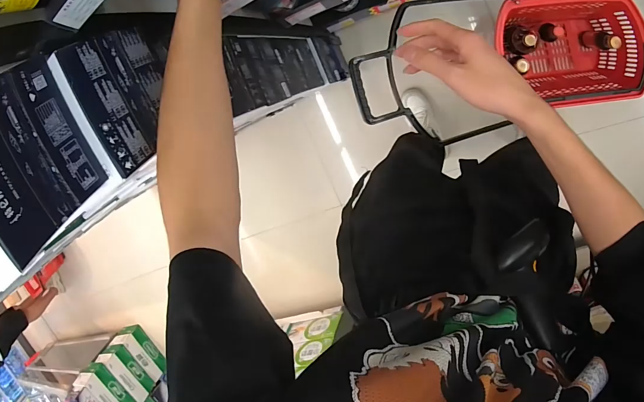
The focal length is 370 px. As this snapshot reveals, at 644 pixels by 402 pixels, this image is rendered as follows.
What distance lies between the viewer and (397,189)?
0.59 m

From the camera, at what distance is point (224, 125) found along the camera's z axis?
32.4cm

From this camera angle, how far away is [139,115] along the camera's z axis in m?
0.38

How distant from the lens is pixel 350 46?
3.945ft

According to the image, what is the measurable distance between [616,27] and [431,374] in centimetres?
112.4

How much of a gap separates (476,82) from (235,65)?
1.576ft

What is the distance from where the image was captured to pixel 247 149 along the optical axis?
157.0 centimetres

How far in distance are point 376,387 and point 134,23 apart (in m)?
0.48

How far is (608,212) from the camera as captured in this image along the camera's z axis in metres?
0.27

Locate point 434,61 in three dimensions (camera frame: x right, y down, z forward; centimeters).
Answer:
(10.4, -13.7, 32.5)

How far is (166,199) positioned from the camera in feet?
0.99

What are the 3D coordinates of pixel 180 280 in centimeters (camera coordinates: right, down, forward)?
(-11.3, 5.9, 26.8)

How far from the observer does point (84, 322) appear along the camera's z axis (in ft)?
7.43

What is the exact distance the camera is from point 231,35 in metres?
0.65

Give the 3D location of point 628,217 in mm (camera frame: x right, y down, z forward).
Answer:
(289, 10, 259)
